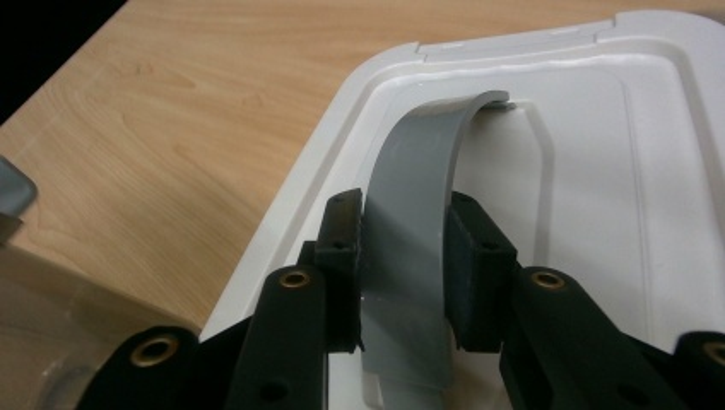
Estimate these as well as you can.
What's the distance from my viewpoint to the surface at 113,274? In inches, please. 9.4 inches from the camera.
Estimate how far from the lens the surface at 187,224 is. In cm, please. Looks like 23.8 centimetres.
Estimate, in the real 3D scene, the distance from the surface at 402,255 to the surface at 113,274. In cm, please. Looks like 22.6 centimetres.
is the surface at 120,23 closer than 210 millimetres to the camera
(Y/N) N.
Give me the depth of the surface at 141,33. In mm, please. Its depth is about 393 millimetres.
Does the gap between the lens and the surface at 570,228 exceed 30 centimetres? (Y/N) N.
